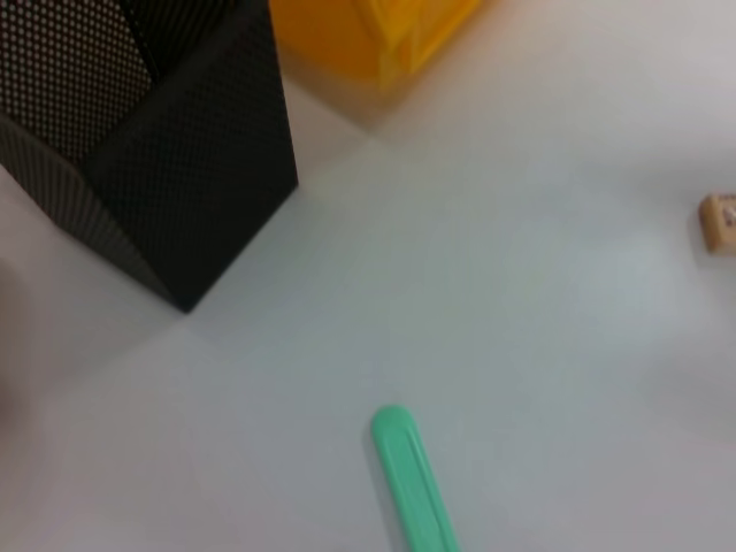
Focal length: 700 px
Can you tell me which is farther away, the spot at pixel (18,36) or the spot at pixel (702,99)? the spot at pixel (702,99)
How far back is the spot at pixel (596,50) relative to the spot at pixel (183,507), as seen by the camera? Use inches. 3.0 in
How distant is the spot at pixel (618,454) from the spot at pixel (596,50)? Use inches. 7.0 in
